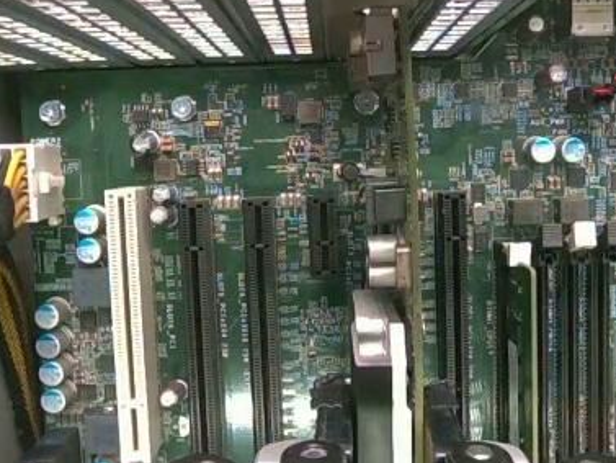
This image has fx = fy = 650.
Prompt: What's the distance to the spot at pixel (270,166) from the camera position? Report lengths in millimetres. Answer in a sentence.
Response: Seen from the camera, the spot at pixel (270,166) lies at a depth of 208 millimetres.

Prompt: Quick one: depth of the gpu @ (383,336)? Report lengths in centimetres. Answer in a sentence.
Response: The gpu @ (383,336) lies at roughly 13.7 centimetres from the camera.

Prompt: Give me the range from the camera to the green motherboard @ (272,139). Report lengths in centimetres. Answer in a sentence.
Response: From the viewpoint of this photo, the green motherboard @ (272,139) is 20.7 centimetres away.

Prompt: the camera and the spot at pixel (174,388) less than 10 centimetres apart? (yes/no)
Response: No

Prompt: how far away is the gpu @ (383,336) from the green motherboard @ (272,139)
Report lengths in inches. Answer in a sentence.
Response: The real-world distance between the green motherboard @ (272,139) and the gpu @ (383,336) is approximately 3.6 inches.

